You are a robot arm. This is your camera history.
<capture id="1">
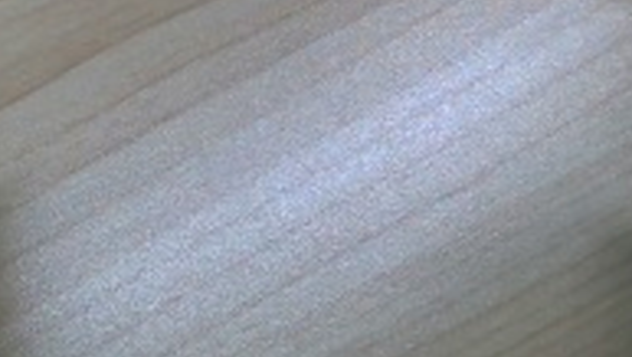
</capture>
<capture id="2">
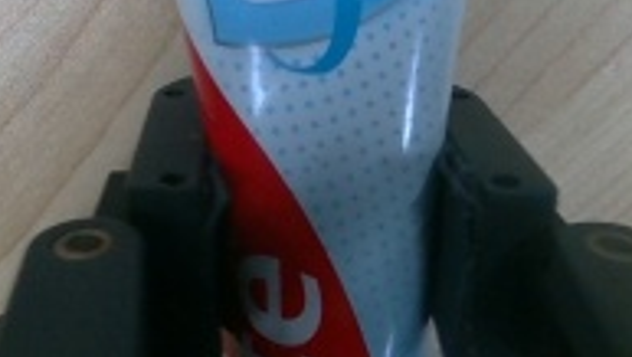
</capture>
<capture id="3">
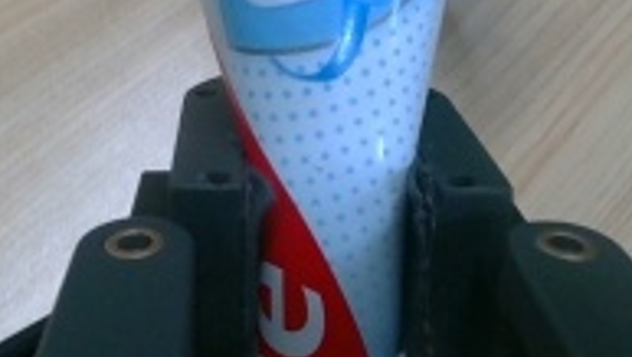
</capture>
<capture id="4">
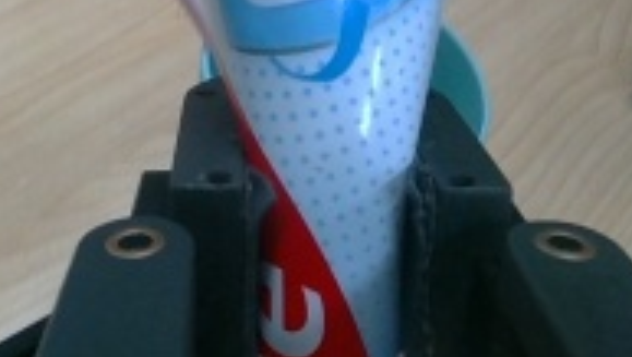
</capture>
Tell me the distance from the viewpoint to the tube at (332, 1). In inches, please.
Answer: 3.2 inches
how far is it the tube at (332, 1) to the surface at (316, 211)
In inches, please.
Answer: 1.0 inches
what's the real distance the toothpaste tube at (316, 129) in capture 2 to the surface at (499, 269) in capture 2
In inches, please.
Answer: 1.0 inches
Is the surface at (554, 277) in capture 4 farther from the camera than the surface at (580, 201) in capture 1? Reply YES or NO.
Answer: NO
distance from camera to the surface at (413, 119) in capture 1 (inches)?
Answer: 4.2 inches
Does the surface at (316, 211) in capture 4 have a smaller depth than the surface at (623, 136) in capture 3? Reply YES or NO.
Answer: YES
